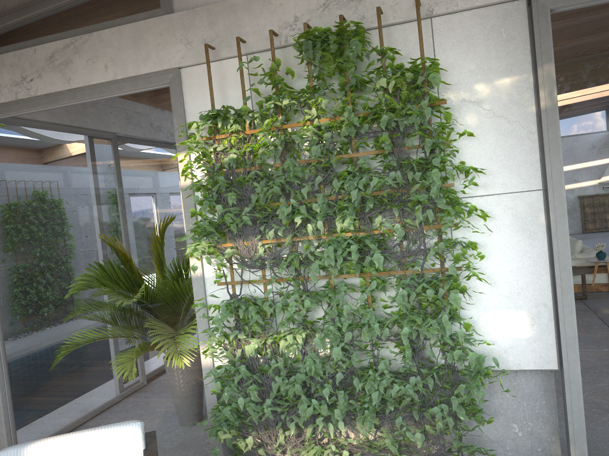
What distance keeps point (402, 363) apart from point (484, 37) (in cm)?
176

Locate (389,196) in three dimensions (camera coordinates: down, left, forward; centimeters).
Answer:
(-17, -45, 279)

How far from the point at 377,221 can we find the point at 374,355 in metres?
0.76

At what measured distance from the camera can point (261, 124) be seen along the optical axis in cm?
287

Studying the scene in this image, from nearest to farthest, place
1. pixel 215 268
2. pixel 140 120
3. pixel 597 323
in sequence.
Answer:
pixel 597 323 < pixel 215 268 < pixel 140 120

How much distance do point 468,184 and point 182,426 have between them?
7.75 feet

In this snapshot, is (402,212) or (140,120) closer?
(402,212)

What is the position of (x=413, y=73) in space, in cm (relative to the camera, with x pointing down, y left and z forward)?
(-77, -54, 264)

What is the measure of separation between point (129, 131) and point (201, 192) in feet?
2.30

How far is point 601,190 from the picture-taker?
2.64 meters

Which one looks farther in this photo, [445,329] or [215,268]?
[215,268]

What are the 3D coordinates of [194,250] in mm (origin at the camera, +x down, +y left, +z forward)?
(133, 643, 3074)

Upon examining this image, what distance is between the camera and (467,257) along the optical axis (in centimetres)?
271

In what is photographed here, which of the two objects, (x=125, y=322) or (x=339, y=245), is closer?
(x=339, y=245)

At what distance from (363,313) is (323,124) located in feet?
3.37

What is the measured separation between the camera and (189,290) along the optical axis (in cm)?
336

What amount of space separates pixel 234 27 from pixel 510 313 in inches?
87.8

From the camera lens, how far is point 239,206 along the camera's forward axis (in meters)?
3.19

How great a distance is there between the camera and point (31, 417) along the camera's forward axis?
3.81 meters

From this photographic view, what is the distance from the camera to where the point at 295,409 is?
3019mm

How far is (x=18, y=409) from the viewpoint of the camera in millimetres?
3839

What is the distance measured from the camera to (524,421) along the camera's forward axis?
2.87 meters

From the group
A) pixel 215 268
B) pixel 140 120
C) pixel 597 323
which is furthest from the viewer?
pixel 140 120
